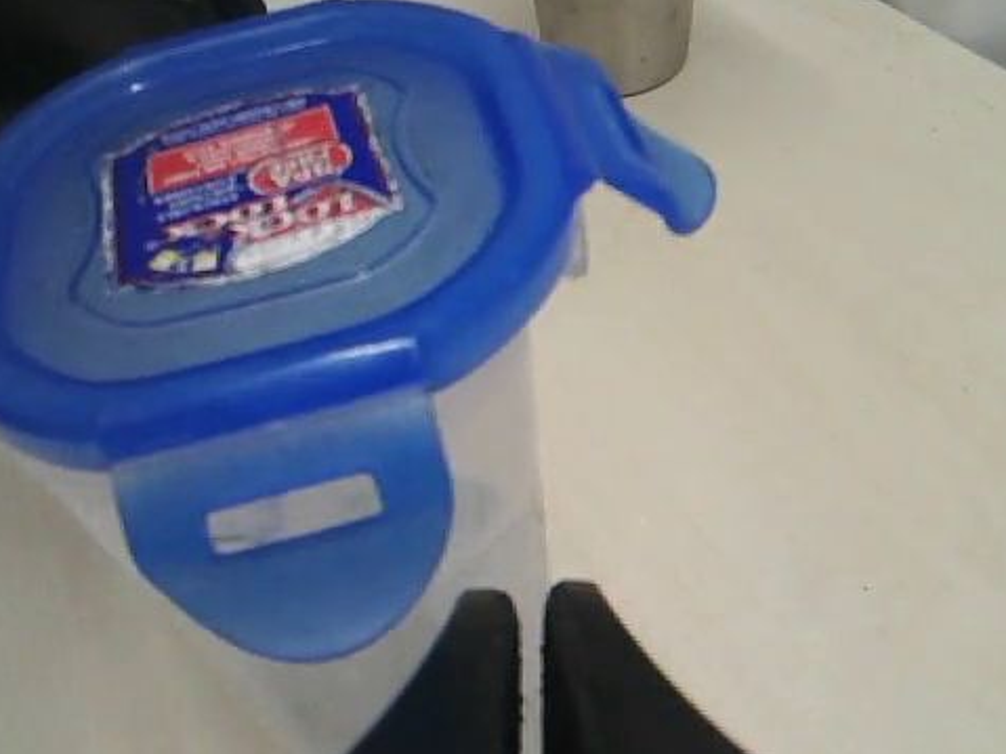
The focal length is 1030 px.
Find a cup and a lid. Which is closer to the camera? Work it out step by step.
Cup: pixel (614, 11), depth ≈ 41.9 cm
Lid: pixel (238, 208), depth ≈ 13.4 cm
Depths: 13.4 < 41.9
Closer to the camera: lid
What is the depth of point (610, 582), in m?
0.29
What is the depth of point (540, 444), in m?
0.33
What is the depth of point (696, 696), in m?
0.27
